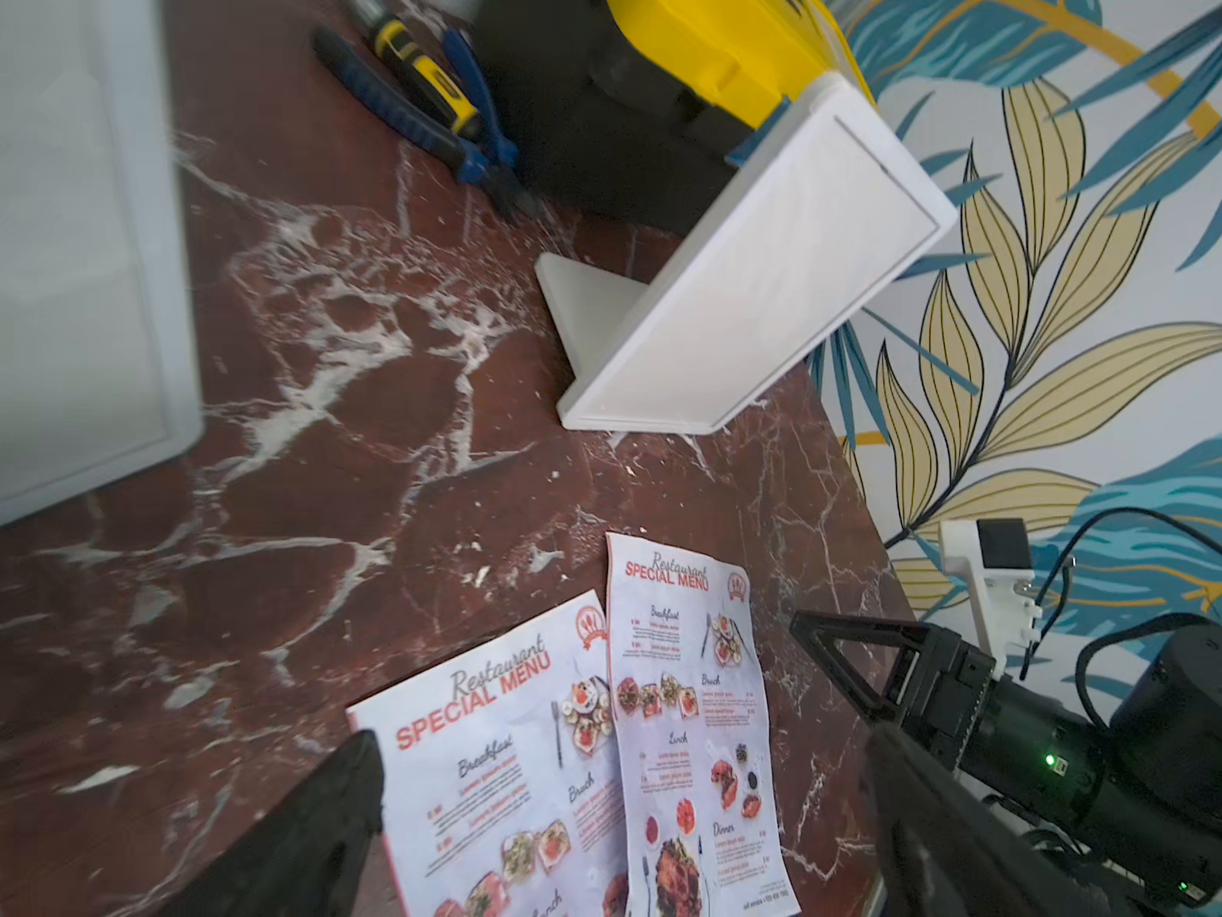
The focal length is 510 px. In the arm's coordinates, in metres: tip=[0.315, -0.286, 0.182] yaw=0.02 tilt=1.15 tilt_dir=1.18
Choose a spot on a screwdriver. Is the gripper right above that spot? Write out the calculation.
Screwdriver: at (418, 71)
Where the gripper would land: (345, 763)
Gap right in the picture ≈ -0.059 m, ignoring height (the point only appears right of the landing spot because of the viewpoint)
Gap up in the picture ≈ 0.362 m
Picture right, in the arm's axes = (cos(yaw), sin(yaw)) = (cos(0.02), sin(0.02)) = (1.000, 0.020)
Picture up, in the arm's axes = (-sin(yaw), cos(yaw)) = (-0.020, 1.000)
Move = gap right * picture right + gap up * picture up = -0.059 * (1.000, 0.020) + 0.362 * (-0.020, 1.000) = (-0.066, 0.361) m
New position = tip + move = (0.315, -0.286) + (-0.066, 0.361) = (0.249, 0.075) m
Length of the move = sqrt((-0.066)^2 + 0.361^2) = 0.367 m
Lined up (within 0.02 m)? 0.367 >= 0.02, so no
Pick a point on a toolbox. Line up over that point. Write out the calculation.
Toolbox: at (632, 87)
Where the gripper would land: (345, 763)
Gap right in the picture ≈ 0.041 m
Gap up in the picture ≈ 0.333 m
Picture right, in the arm's axes = (cos(yaw), sin(yaw)) = (cos(0.02), sin(0.02)) = (1.000, 0.020)
Picture up, in the arm's axes = (-sin(yaw), cos(yaw)) = (-0.020, 1.000)
Move = gap right * picture right + gap up * picture up = 0.041 * (1.000, 0.020) + 0.333 * (-0.020, 1.000) = (0.034, 0.334) m
New position = tip + move = (0.315, -0.286) + (0.034, 0.334) = (0.349, 0.048) m
Length of the move = sqrt(0.034^2 + 0.334^2) = 0.336 m
Lined up before the move (within 0.02 m)? 0.336 >= 0.02, so no
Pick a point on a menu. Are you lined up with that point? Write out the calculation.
Menu: at (683, 654)
Where the gripper would land: (345, 763)
Gap right in the picture ≈ 0.195 m
Gap up in the picture ≈ 0.062 m
Picture right, in the arm's axes = (cos(yaw), sin(yaw)) = (cos(0.02), sin(0.02)) = (1.000, 0.020)
Picture up, in the arm's axes = (-sin(yaw), cos(yaw)) = (-0.020, 1.000)
Move = gap right * picture right + gap up * picture up = 0.195 * (1.000, 0.020) + 0.062 * (-0.020, 1.000) = (0.194, 0.066) m
New position = tip + move = (0.315, -0.286) + (0.194, 0.066) = (0.509, -0.220) m
Length of the move = sqrt(0.194^2 + 0.066^2) = 0.205 m
Lined up (within 0.02 m)? 0.205 >= 0.02, so no
